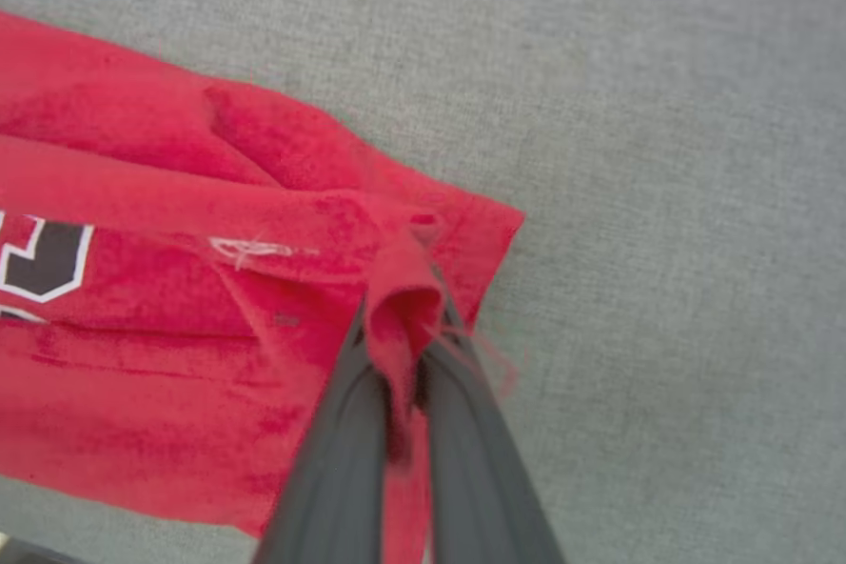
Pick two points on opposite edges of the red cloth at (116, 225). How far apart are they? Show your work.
True span ≈ 15.5 cm
Edge pixels: (40, 484), (164, 64)
Span in pixels = sqrt((164 - 40)^2 + (484 - 64)^2) = 438 px
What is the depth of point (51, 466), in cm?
16.2
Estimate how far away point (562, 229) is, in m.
0.16
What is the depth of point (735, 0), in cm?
16.4
